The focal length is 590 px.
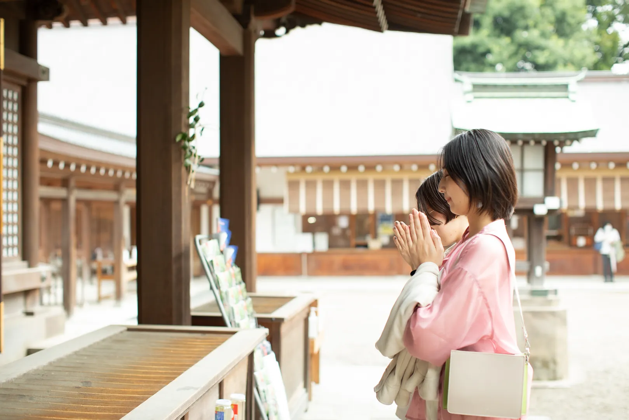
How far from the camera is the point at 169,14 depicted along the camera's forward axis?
320 cm

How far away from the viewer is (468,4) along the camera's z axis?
4.32 meters

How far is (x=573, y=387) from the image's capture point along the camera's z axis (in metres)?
5.72

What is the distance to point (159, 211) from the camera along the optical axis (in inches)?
128

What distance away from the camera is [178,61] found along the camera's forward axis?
3307 mm

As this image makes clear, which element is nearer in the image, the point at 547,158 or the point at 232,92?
the point at 232,92

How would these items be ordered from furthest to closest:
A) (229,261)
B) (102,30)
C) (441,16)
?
(102,30) > (441,16) > (229,261)

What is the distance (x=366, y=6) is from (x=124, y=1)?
7.65 ft

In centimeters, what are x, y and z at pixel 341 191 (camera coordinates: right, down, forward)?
(65, -46, 1445)

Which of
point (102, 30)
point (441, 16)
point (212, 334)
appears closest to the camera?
point (212, 334)

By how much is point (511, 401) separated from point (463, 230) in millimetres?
734

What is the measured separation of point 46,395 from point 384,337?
1.26m

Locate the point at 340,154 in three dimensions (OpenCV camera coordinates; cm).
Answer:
(66, -140, 1498)

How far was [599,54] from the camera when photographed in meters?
25.3

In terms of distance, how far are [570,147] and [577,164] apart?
25.3 inches

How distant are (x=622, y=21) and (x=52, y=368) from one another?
92.5 feet

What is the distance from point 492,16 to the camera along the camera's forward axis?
77.5 ft

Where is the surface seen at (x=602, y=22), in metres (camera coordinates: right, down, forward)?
(12.22, -7.93, 25.12)

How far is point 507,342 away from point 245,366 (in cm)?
169

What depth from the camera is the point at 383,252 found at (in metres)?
15.4

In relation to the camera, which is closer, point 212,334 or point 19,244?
point 212,334

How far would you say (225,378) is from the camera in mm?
2518

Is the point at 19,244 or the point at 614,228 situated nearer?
the point at 19,244
